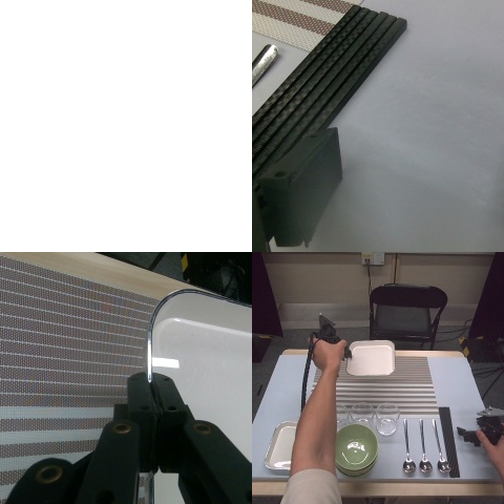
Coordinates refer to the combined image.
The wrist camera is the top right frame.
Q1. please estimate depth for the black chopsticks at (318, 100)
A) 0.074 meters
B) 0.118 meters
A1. B) 0.118 meters

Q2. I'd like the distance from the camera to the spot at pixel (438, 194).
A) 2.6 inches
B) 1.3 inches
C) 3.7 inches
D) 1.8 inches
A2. C) 3.7 inches

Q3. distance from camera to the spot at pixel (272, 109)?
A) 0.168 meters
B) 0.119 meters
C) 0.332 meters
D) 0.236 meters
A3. B) 0.119 meters

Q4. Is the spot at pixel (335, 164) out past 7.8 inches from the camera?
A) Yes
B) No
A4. B) No

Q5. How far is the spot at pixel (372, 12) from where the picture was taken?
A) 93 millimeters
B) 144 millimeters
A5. B) 144 millimeters

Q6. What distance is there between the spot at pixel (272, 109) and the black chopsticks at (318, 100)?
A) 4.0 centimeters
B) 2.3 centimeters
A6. B) 2.3 centimeters

